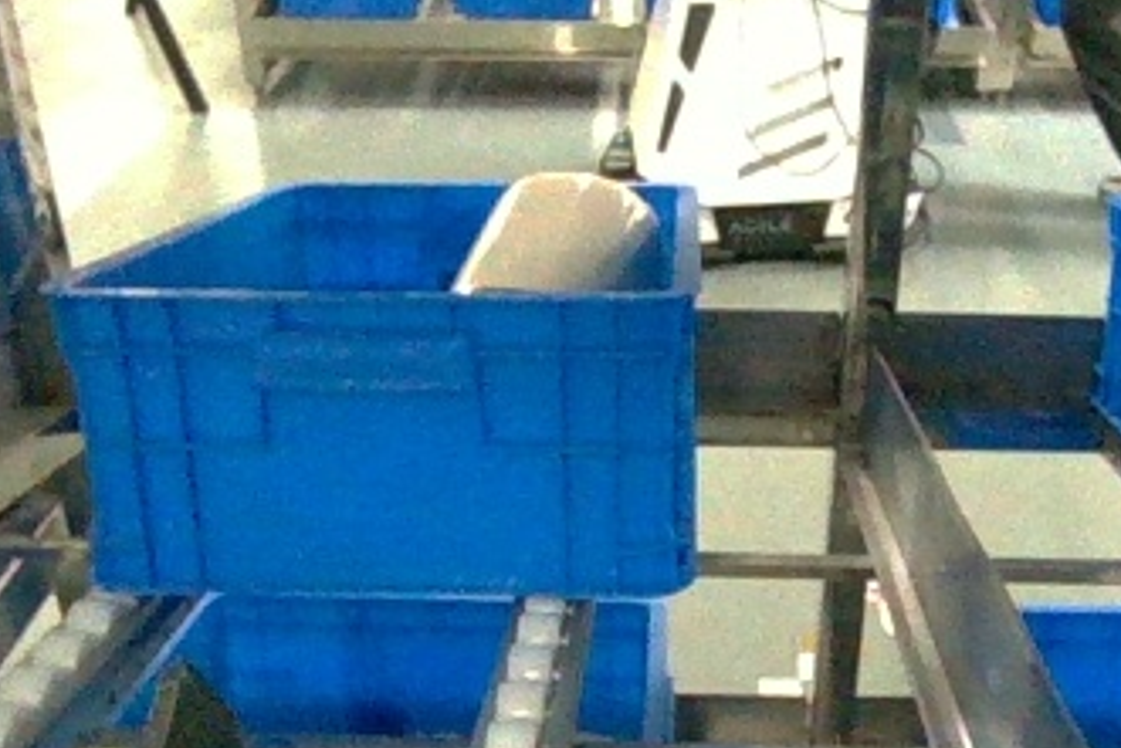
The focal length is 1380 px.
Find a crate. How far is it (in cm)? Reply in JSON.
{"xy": [316, 424], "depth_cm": 67.1}
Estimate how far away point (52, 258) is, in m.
1.02
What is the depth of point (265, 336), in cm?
65.5
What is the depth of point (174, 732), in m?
0.09
